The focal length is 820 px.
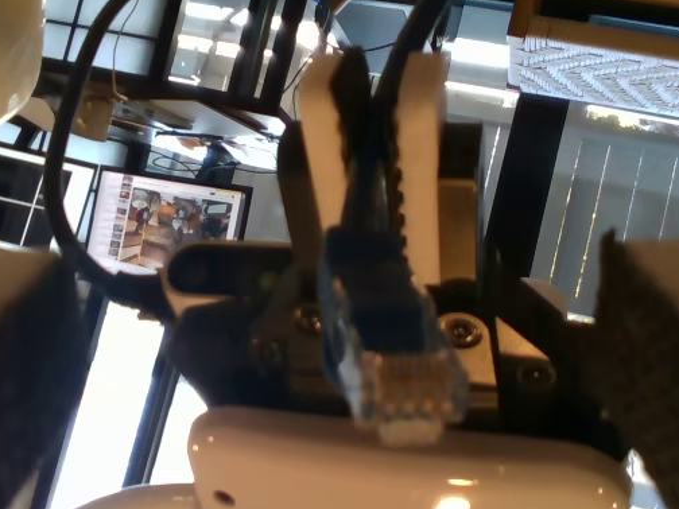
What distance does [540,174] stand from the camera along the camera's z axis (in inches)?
86.48

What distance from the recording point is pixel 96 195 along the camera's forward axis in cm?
212.3

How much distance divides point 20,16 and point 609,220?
2.752 meters

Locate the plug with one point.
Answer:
[394,366]

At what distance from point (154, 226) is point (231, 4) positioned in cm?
91.5

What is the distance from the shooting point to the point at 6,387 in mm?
107

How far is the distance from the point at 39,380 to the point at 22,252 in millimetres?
21

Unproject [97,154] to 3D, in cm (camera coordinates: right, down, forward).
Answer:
(-66.7, -27.7, 228.6)

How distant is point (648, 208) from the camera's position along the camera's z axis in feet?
9.601

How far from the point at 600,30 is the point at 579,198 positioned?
47.54 inches

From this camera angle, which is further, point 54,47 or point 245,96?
point 54,47

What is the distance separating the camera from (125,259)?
2080 mm

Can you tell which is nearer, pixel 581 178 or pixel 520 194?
pixel 520 194

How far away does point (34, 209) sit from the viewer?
2.243m

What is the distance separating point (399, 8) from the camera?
1.640 m

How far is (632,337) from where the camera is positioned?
0.116 metres

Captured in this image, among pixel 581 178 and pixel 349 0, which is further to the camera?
pixel 581 178

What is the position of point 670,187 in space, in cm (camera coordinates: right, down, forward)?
(117.7, -23.7, 292.3)
